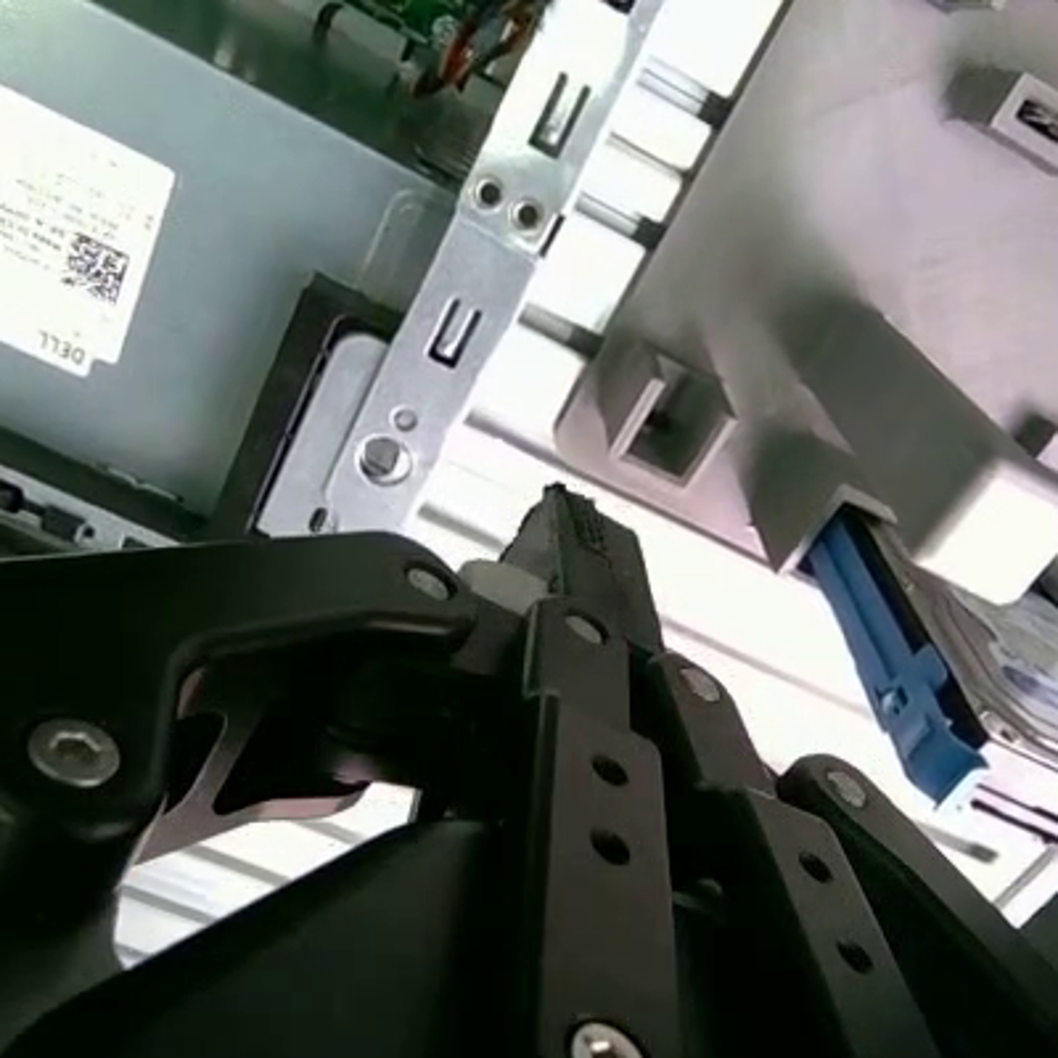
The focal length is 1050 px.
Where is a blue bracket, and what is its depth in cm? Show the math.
Position in the image: (905, 678)
Endpoints: (861, 677), (931, 646)
Size in pixels = sqrt((931 - 861)**2 + (677 - 646)**2) = 77 px
True size ~ 2.1 cm
Depth = focal length * true size / size in pixels = 1050 * 2.1 / 77 = 28.6 cm
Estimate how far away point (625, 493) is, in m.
0.38
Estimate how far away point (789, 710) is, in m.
0.42
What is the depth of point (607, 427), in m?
0.33
